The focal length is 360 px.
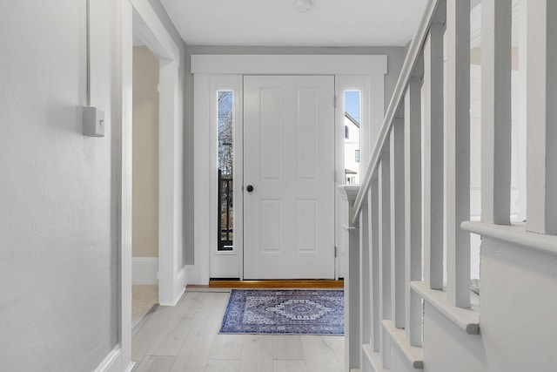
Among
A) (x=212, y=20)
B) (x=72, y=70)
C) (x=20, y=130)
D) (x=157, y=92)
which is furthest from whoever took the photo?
(x=157, y=92)

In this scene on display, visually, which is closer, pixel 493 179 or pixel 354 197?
pixel 493 179

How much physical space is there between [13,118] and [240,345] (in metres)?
1.76

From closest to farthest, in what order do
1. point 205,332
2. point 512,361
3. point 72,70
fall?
point 512,361 < point 72,70 < point 205,332

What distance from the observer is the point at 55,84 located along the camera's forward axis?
4.32 feet

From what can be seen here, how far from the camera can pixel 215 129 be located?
354cm

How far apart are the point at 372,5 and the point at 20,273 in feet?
8.98

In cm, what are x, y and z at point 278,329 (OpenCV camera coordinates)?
(0, 98, 250)

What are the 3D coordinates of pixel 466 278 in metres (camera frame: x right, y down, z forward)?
(0.39, 0.19, 0.75)

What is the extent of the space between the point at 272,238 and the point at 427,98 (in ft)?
9.19

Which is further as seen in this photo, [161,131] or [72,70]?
[161,131]

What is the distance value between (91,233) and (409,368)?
1356 millimetres

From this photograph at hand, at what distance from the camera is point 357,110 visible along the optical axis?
11.9 ft

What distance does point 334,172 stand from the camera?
3.57 meters

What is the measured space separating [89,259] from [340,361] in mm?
1434

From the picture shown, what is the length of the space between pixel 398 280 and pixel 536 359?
0.58 metres

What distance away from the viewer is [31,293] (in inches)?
46.8

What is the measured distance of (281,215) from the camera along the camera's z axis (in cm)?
358

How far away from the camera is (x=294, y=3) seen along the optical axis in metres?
2.67

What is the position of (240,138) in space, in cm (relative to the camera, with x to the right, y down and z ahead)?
(-37, -46, 354)

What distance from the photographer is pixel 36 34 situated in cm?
121

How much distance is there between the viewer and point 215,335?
239 cm

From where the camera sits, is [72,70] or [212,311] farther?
[212,311]
